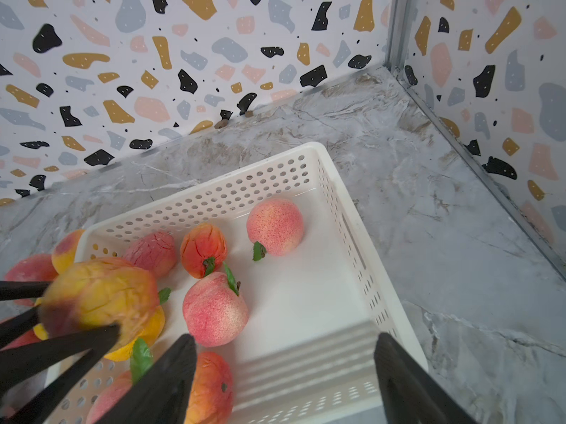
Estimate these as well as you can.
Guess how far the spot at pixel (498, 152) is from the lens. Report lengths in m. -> 0.34
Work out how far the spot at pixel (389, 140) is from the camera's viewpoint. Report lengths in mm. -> 382
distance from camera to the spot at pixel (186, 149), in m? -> 0.49
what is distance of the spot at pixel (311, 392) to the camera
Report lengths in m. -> 0.25
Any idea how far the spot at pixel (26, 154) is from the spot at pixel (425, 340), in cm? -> 76
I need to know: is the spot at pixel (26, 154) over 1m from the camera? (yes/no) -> No.
